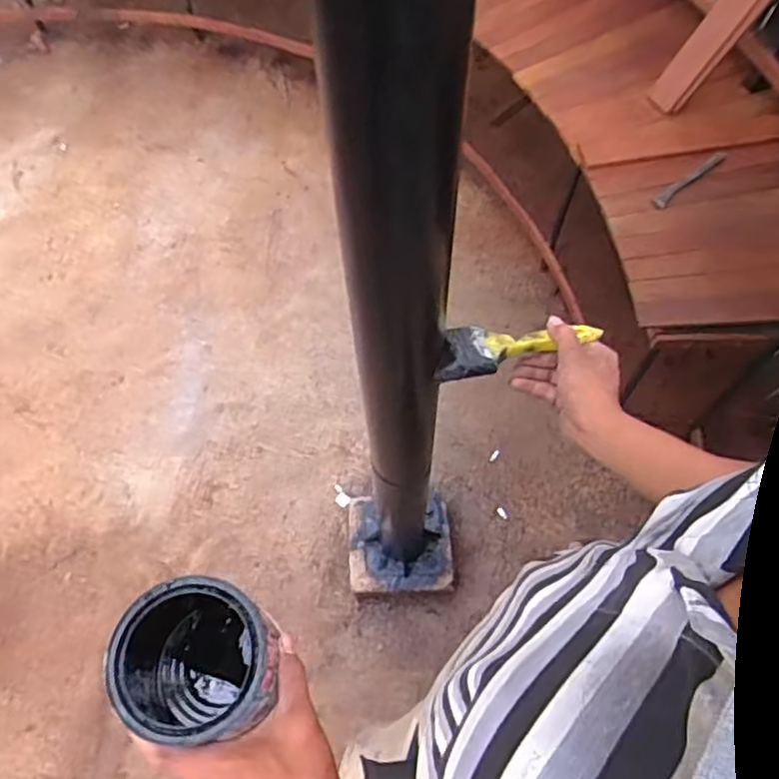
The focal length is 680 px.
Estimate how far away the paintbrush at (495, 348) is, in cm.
71.0
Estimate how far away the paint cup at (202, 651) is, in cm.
52.1
